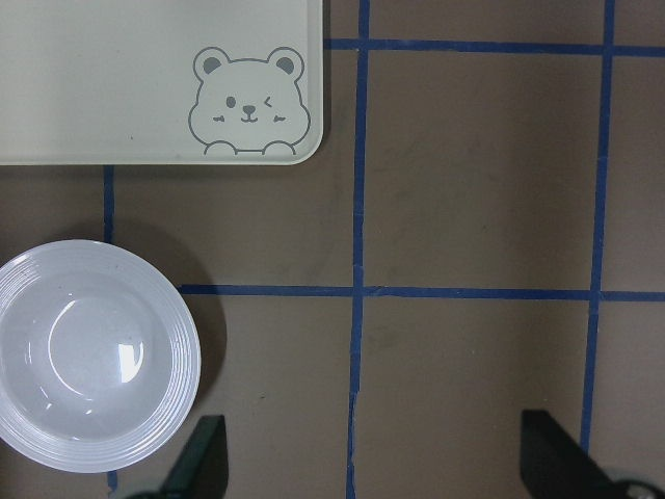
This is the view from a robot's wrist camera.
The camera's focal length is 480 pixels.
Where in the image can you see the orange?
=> Not in this picture.
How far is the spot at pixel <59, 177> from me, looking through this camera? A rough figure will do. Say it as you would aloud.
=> Eighteen inches.
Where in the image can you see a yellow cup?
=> Not in this picture.
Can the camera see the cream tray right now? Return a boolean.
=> True
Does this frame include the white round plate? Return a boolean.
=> True
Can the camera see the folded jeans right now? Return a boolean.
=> False
